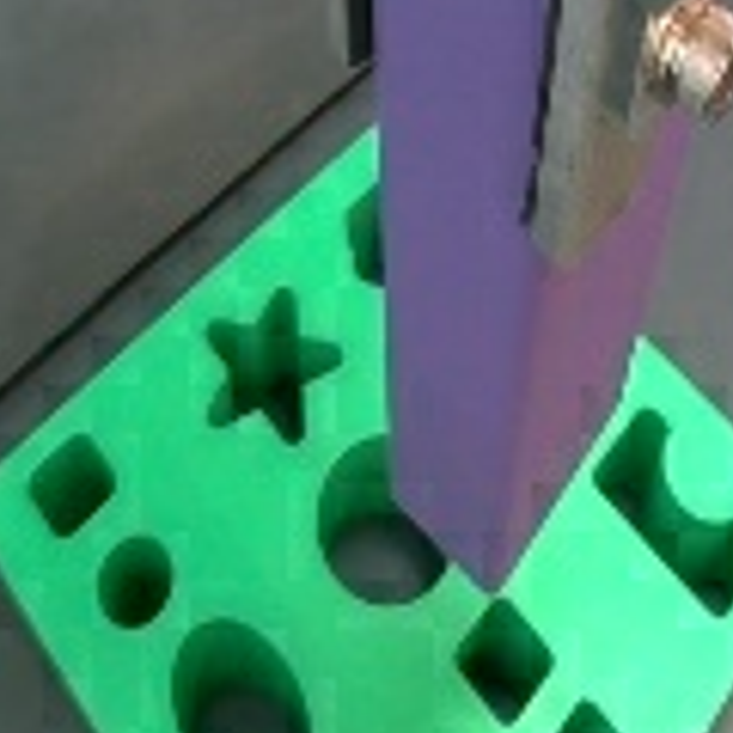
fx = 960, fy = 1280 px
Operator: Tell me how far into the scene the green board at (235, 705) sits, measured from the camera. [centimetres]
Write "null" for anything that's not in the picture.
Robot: 37.4
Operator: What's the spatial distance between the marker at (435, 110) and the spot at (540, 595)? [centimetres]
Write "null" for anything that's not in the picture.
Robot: null
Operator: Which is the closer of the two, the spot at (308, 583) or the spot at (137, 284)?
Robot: spot at (308, 583)
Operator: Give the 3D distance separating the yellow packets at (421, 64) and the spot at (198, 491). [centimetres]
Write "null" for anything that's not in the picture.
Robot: null
